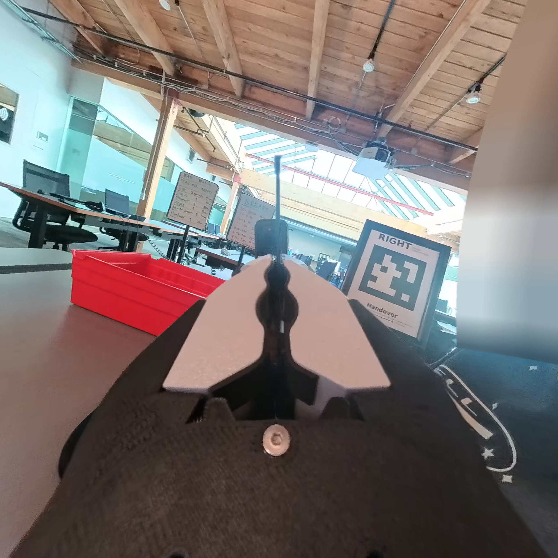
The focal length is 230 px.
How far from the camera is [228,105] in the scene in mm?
4146

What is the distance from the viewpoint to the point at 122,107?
4.749m

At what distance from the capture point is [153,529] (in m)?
0.038

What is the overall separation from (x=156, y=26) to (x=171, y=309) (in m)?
5.043

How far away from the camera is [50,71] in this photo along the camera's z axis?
396.6cm

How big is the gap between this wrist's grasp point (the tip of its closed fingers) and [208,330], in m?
0.073

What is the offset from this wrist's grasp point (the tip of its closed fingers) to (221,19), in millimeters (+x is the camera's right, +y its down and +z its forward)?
(-688, -3123, 2678)

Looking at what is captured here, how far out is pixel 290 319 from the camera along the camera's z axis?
0.102 m

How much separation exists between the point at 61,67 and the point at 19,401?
21.258 ft

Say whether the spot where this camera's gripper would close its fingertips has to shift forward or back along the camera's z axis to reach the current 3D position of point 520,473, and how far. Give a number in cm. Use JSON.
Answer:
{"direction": "forward", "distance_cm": 3.0}

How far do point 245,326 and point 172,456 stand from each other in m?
0.041

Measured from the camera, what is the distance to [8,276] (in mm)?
475

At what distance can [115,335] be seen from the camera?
0.393m

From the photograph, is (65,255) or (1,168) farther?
(1,168)

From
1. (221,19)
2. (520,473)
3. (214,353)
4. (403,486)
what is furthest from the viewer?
(221,19)

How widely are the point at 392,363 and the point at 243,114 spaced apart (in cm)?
505.1

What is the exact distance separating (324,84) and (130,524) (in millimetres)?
4493

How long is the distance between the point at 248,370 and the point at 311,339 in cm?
2.3

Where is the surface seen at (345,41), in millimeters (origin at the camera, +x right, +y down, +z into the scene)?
(768, -2739, 2696)

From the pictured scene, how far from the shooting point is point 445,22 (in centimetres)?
220.2

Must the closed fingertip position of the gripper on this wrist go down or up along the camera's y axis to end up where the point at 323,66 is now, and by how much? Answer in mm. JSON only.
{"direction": "up", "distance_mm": 2824}

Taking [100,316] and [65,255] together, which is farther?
[65,255]

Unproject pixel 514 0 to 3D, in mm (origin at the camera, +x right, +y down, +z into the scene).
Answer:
(1918, -2269, 1907)

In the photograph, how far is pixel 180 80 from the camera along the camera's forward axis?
4.150 metres

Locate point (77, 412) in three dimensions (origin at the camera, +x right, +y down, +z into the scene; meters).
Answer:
(-0.205, 0.135, 0.238)

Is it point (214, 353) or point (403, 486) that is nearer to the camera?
point (403, 486)

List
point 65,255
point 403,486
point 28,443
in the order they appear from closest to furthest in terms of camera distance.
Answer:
point 403,486 < point 28,443 < point 65,255
